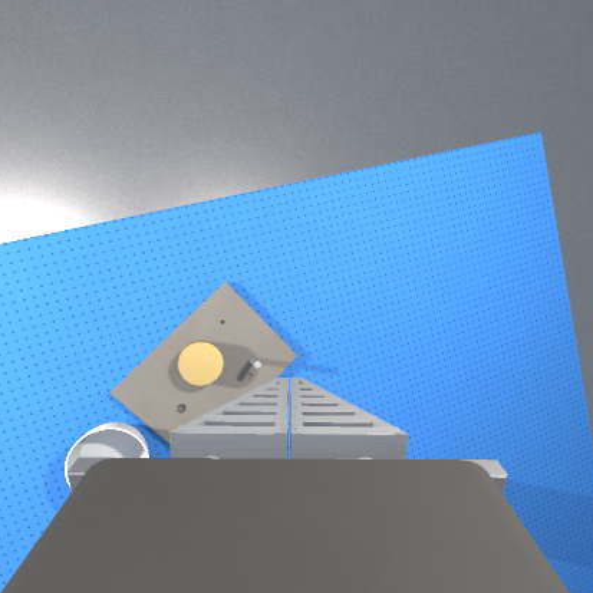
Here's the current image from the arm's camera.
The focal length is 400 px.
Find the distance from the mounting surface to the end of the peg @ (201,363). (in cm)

around 2.1 cm

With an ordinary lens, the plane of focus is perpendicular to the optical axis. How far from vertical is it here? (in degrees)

around 74°

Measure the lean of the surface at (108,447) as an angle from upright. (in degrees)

around 90°

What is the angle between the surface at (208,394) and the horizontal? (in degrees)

around 0°

